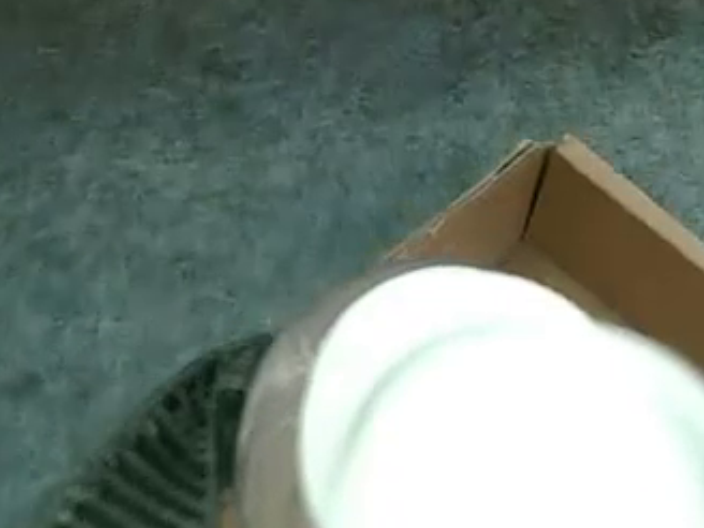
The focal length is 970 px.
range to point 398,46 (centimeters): 28
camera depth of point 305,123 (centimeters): 27
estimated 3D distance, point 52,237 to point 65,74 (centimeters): 5
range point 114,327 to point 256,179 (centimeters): 5
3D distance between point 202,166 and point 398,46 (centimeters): 7
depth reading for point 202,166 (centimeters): 26
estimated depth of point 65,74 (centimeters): 28
